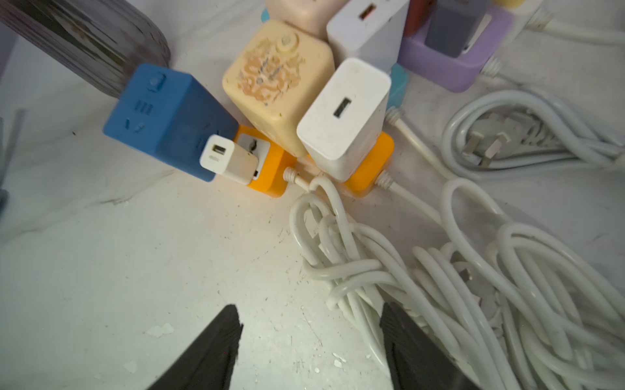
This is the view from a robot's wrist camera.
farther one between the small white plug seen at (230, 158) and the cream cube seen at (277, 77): the small white plug
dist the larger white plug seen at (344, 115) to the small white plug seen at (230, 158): 3.4 inches
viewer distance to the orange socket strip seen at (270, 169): 7.5 inches
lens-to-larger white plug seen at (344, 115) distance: 4.8 inches
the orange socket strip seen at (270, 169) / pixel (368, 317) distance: 5.2 inches
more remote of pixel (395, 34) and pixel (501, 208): pixel (501, 208)
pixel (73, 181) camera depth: 11.7 inches
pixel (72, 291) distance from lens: 10.4 inches
